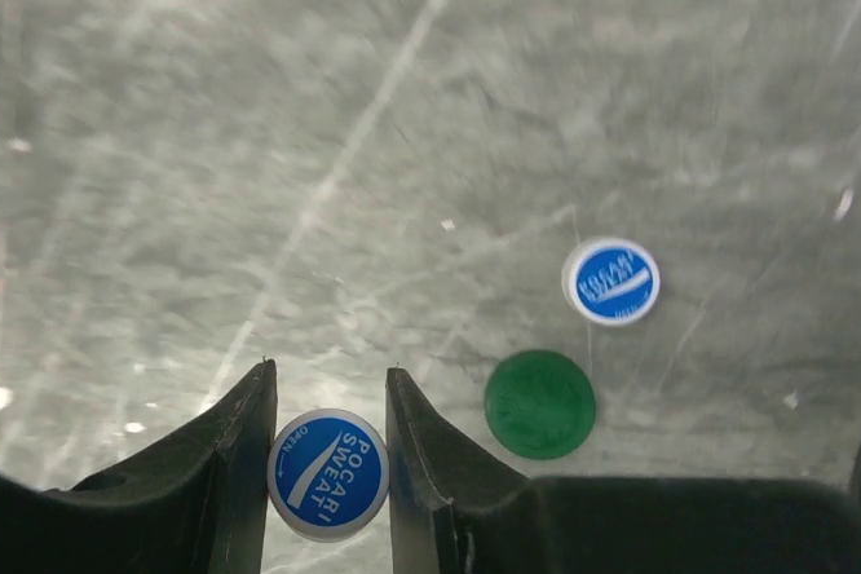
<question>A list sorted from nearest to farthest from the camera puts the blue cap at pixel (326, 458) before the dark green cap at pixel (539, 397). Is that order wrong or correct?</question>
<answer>Correct</answer>
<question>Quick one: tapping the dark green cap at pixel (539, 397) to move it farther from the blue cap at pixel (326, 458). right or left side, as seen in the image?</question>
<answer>Left</answer>
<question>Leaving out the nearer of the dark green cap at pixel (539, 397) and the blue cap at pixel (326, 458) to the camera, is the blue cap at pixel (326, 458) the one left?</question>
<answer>No</answer>
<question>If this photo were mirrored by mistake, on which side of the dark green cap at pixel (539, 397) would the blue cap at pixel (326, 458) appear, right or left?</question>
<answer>Right</answer>
